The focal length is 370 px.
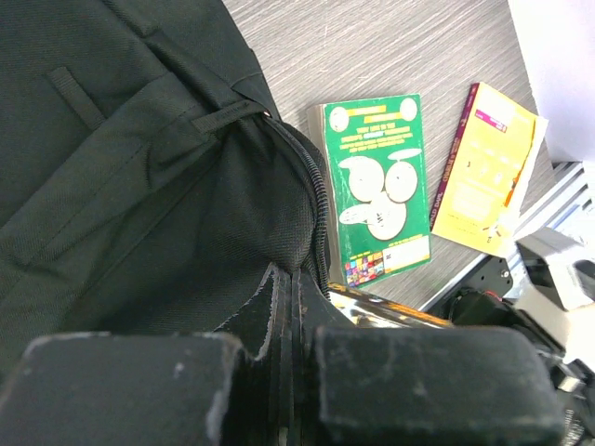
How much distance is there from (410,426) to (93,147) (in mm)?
243

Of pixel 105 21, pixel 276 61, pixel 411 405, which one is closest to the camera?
pixel 411 405

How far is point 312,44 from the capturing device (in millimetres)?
365

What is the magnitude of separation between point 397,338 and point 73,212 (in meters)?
0.237

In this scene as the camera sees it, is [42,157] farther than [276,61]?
No

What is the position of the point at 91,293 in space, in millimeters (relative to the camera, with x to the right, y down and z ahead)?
(-137, 45, 241)

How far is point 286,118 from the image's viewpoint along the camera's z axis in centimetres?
36.7

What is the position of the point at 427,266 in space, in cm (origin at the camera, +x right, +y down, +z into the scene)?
(16.8, 5.4, 47.5)

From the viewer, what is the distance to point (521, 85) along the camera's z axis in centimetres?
49.4

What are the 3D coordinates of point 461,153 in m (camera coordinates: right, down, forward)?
(0.203, -0.089, 0.451)

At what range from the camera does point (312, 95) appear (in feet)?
1.226

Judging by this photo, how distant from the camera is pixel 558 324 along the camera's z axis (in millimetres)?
221

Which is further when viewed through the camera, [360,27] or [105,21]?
[360,27]

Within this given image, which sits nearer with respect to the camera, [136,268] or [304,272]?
[304,272]

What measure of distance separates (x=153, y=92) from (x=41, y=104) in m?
0.083

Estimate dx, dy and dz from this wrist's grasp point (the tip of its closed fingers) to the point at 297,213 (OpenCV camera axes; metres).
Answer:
(0.003, -0.023, 0.003)

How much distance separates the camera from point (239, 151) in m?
0.200

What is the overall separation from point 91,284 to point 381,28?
37.3 cm

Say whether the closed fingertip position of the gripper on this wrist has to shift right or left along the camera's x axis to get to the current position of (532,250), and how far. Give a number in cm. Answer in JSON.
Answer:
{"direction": "right", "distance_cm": 15.0}

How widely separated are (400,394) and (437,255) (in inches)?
18.96

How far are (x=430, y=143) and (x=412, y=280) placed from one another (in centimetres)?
17.3

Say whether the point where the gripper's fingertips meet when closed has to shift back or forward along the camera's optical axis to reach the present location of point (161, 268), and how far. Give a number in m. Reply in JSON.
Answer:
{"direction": "forward", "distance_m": 0.078}

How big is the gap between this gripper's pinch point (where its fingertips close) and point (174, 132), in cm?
12.8

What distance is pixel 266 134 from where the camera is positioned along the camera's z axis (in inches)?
7.49

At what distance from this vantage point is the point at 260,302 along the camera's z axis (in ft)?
0.322

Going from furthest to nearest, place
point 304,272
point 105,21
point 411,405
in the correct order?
1. point 105,21
2. point 304,272
3. point 411,405

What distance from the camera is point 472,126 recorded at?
0.451 m
